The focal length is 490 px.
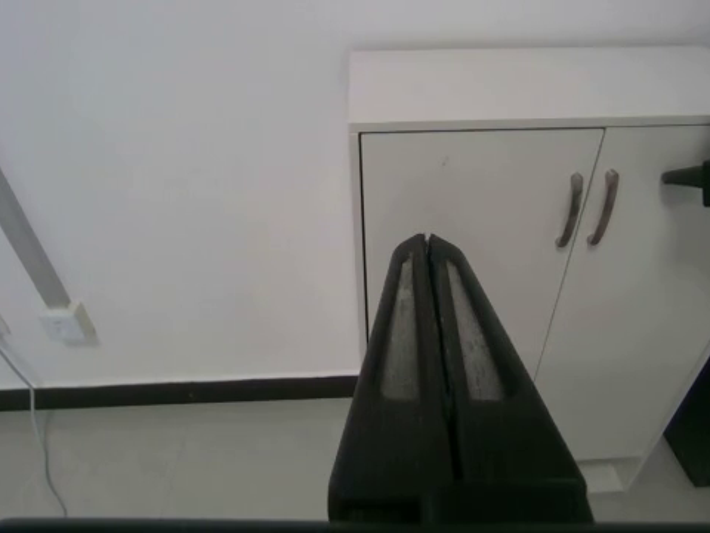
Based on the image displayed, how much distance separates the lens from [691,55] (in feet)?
1.896

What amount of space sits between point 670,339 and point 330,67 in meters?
0.564

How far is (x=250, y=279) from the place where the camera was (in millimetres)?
847

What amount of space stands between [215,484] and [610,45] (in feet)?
3.141

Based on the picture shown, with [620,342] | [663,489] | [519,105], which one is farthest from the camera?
[663,489]

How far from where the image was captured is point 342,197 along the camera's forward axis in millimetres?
746

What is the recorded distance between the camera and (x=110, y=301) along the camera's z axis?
34.35 inches

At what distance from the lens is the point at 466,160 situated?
1.448 feet

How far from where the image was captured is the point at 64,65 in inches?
25.15

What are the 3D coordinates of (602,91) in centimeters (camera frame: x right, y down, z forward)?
(24.9, -17.6, 47.2)

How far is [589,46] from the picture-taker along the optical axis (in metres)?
0.620

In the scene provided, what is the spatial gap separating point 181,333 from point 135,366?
138 mm

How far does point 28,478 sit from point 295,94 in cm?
86.9

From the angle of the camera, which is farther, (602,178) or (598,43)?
(598,43)

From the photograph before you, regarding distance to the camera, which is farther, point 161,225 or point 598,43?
point 161,225

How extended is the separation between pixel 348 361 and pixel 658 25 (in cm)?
74.1

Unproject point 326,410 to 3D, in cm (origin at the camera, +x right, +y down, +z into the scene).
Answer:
(-5.9, 29.7, 100.1)

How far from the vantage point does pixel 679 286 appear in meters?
0.541

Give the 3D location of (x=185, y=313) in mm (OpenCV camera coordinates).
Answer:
(-304, 84, 892)

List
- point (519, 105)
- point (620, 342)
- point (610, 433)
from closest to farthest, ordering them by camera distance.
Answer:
point (519, 105) → point (620, 342) → point (610, 433)

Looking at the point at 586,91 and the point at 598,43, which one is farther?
the point at 598,43

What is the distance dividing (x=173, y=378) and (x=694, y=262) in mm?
916

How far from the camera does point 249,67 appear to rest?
0.638 meters
